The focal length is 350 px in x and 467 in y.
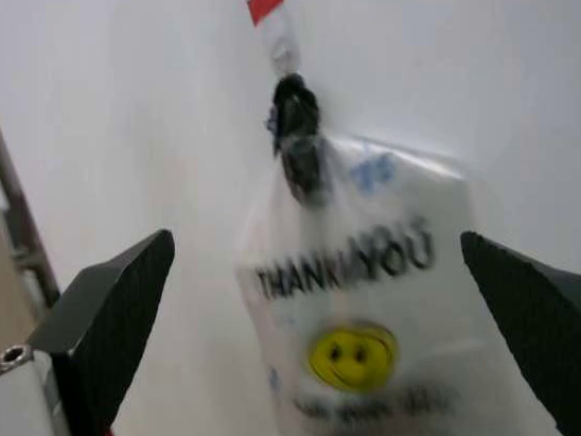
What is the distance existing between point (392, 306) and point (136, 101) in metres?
0.466

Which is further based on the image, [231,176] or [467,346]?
[231,176]

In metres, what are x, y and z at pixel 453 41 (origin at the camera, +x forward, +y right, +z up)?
(0.331, 0.153, 0.124)

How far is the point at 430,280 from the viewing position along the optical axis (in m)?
0.367

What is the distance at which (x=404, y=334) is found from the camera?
0.385 metres

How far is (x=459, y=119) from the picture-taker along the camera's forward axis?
1.121ft

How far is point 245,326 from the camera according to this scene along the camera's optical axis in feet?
1.816

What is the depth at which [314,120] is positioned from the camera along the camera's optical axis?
395 mm

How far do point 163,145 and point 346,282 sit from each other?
0.343 m

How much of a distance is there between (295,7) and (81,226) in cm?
62.2

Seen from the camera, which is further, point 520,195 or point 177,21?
point 177,21

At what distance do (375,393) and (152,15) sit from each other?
0.498 m

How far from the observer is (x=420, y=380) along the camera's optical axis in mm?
382

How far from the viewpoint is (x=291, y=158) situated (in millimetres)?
405

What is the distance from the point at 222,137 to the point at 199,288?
0.211 metres

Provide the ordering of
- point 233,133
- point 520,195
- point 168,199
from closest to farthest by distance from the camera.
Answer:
point 520,195
point 233,133
point 168,199

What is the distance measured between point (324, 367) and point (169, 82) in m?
0.383

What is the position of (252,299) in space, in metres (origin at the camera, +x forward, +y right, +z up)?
(0.508, -0.056, -0.091)

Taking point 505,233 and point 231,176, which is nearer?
point 505,233

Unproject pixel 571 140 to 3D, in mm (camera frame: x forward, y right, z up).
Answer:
(303, 243, 50)

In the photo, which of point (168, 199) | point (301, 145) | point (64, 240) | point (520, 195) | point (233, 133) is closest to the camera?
point (520, 195)

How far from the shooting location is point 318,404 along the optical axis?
447mm

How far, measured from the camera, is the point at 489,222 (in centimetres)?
34.7
